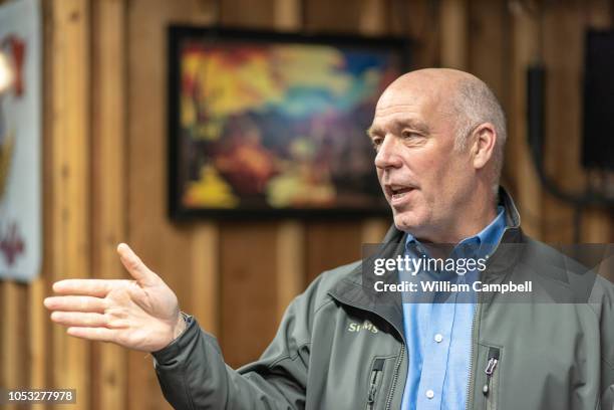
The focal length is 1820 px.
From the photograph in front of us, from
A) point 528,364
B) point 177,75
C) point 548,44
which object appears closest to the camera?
point 528,364

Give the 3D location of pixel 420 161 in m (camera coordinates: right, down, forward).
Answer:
(0.22, -0.08, 3.53)

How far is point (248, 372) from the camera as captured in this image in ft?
11.8

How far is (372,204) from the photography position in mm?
7102

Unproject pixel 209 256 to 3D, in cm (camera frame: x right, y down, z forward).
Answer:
(-36, 19, 663)

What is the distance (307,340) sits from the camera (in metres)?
3.55

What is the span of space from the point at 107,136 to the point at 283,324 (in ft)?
9.19

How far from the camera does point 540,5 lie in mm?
7609

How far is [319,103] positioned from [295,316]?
331 centimetres

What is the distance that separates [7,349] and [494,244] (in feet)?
14.2

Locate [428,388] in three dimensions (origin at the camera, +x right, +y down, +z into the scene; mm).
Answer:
(220, 331, 3289)

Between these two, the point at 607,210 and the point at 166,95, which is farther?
the point at 607,210

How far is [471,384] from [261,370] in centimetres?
50

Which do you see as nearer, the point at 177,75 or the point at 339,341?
the point at 339,341

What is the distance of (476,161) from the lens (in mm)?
3672

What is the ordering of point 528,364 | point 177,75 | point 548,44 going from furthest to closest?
point 548,44 > point 177,75 > point 528,364

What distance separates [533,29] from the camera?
24.9 ft

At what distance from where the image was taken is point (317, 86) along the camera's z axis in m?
6.91

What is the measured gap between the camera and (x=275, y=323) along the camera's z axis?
6922mm

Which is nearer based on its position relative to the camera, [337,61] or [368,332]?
[368,332]

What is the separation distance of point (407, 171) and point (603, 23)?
14.7 feet

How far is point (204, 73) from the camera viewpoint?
6.56 metres

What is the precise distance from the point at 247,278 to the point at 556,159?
5.28 feet
